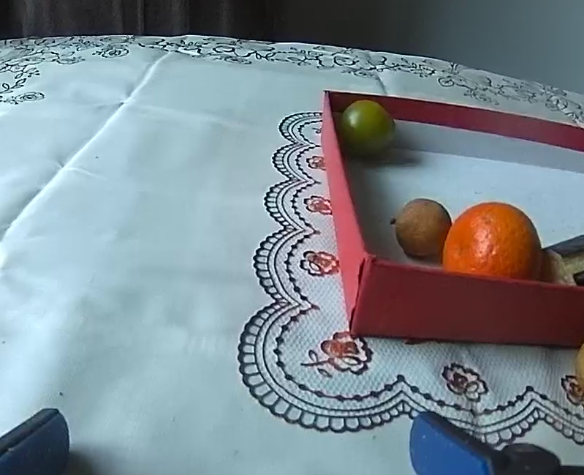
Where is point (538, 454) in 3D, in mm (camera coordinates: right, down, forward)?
(48, 40, 91)

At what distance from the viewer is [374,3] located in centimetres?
115.2

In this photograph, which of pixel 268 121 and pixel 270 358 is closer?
pixel 270 358

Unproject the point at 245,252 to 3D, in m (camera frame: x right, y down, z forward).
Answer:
(-0.020, 0.007, 0.239)

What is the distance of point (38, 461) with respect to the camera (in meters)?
0.112

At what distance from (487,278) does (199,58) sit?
385mm

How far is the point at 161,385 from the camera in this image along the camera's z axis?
6.68 inches

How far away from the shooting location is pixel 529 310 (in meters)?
0.189

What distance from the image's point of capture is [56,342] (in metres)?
0.179

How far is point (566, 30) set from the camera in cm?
97.5

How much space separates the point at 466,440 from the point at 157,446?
90 mm

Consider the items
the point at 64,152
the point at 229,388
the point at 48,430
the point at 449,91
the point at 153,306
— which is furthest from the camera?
the point at 449,91

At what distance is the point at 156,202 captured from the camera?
10.44 inches

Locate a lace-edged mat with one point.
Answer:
(293, 334)

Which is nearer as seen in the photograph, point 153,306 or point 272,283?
point 153,306

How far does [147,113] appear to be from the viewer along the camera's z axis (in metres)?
0.364

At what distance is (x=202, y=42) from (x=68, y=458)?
1.627 feet

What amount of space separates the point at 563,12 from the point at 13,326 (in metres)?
1.145
